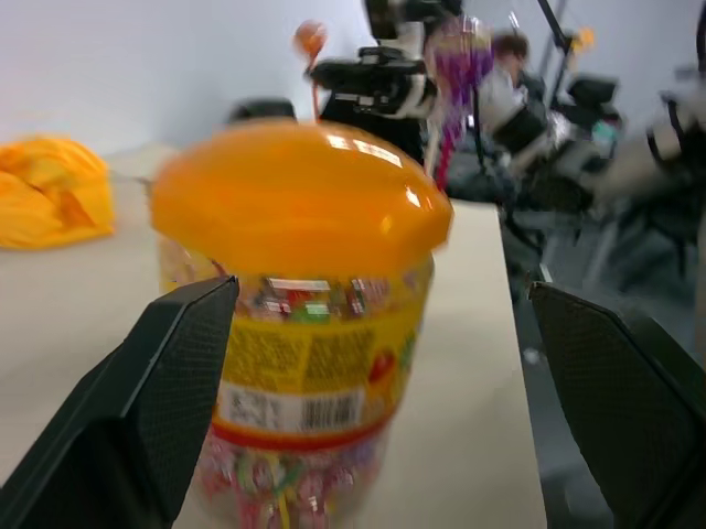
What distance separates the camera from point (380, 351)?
0.566 feet

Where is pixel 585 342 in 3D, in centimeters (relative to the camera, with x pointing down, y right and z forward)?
(1.4, 4.3, 7.9)

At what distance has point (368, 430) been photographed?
0.644 ft

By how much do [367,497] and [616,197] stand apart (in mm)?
349

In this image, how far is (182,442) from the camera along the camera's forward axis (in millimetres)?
70

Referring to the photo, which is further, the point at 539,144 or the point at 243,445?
the point at 539,144

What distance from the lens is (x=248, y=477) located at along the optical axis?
0.198 metres

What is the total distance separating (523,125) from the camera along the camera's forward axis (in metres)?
0.424

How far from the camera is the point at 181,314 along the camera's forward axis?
0.237 feet

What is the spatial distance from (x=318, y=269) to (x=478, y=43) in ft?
0.400

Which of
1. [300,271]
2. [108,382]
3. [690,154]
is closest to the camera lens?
[108,382]

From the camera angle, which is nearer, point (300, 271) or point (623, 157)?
point (300, 271)

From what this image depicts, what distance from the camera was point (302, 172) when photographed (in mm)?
150

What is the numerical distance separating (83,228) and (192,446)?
0.536 meters

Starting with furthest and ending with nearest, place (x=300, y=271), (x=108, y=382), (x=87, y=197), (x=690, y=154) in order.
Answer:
(x=87, y=197) → (x=690, y=154) → (x=300, y=271) → (x=108, y=382)

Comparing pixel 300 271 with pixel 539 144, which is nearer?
pixel 300 271

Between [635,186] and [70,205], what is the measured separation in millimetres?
602

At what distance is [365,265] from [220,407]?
8.4 cm

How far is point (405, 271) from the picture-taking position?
0.164 metres

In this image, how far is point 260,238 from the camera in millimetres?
138

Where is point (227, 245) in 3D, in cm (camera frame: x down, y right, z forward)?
(-0.7, -3.9, 14.0)

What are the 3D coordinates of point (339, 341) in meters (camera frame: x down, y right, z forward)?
(0.027, -0.004, 0.160)

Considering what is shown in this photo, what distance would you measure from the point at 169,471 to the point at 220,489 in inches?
6.65
